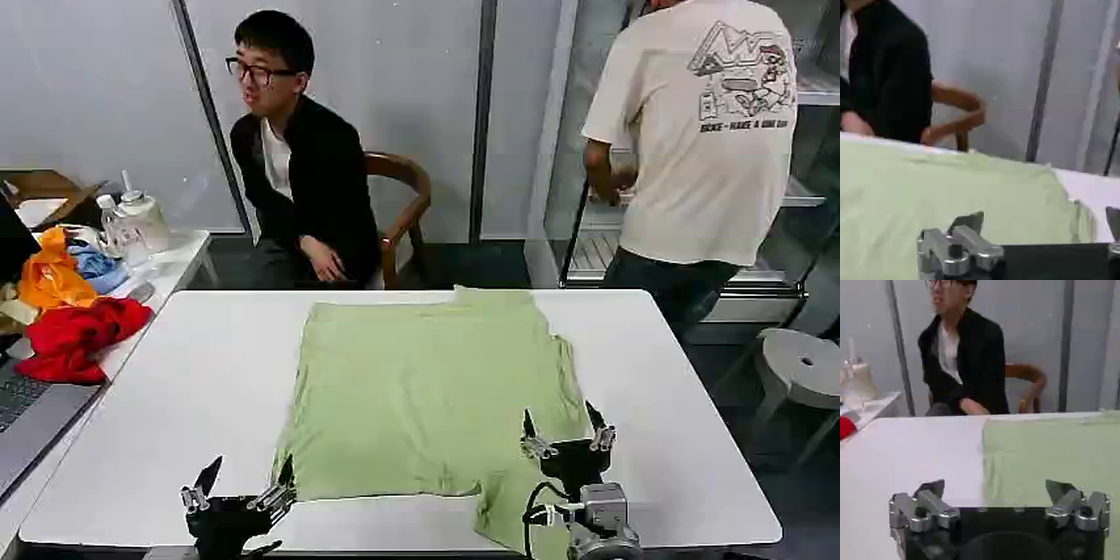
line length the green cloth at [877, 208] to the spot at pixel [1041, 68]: 1.54m.
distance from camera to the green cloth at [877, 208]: 0.46m.
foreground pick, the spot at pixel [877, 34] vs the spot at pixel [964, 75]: The spot at pixel [877, 34].
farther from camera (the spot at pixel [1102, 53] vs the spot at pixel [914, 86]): The spot at pixel [1102, 53].
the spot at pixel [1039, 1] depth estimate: 1.73m.
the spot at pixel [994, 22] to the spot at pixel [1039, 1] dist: 0.28m.
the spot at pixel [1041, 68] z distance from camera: 1.82m.
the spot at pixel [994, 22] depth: 1.81m.
